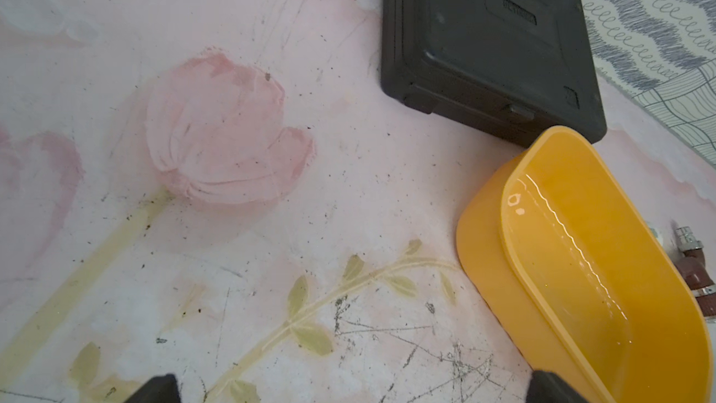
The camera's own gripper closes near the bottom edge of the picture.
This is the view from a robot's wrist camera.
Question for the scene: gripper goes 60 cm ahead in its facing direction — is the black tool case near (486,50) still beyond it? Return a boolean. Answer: False
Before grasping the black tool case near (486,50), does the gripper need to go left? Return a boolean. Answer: False
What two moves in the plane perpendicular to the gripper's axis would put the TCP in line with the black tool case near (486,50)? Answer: 11.1 cm to the right and 4.3 cm up
